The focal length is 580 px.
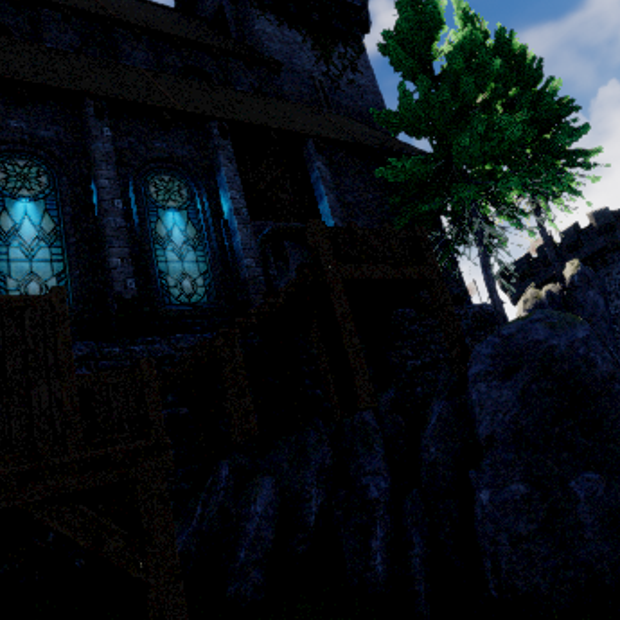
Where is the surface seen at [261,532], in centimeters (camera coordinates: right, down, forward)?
(-71, 365, 1009)

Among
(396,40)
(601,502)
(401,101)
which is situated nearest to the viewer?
(601,502)

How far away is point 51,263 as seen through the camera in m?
12.8

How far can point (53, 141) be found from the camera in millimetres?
13797

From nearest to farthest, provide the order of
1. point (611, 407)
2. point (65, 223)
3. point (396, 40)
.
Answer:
point (611, 407) < point (65, 223) < point (396, 40)

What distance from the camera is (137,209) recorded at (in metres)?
14.0

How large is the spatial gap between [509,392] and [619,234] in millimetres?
34582

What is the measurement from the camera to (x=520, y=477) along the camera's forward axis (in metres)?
11.5

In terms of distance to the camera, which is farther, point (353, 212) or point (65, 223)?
point (353, 212)

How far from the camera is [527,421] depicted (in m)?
11.7

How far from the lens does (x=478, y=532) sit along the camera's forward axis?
39.0 feet

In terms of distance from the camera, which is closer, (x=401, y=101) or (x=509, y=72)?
(x=401, y=101)

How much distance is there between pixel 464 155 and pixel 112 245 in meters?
8.93

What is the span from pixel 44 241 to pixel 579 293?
1473 centimetres

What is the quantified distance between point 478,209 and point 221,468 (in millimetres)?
9741

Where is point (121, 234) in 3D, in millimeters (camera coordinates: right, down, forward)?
(-3923, -1660, 13173)

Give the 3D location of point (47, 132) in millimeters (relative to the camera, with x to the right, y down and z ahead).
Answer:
(-5707, -4012, 13821)

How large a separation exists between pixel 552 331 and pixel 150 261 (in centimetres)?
915

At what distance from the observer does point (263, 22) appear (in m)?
24.0

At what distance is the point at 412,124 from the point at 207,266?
7167 mm

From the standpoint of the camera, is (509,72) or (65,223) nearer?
(65,223)

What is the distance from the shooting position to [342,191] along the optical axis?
1777cm

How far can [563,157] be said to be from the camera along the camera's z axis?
771 inches
